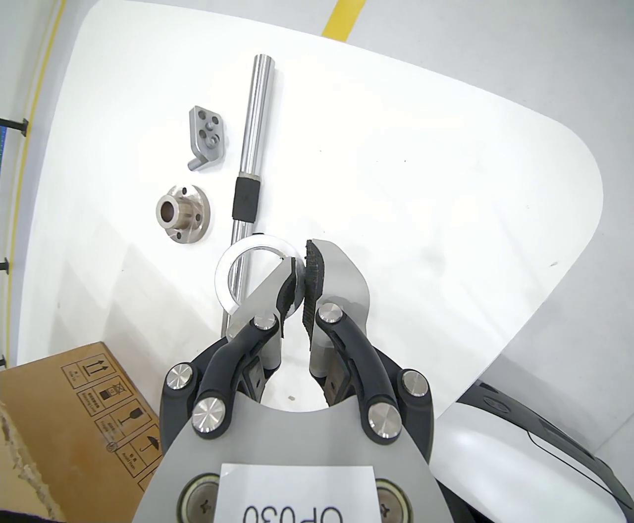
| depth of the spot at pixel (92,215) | 11.6in |
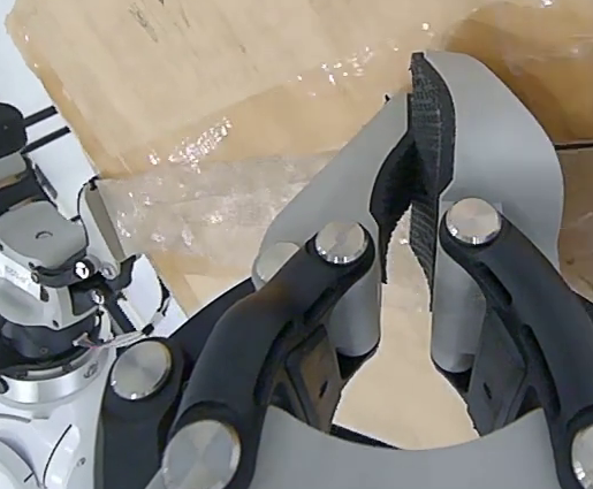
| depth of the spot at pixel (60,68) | 10.9in |
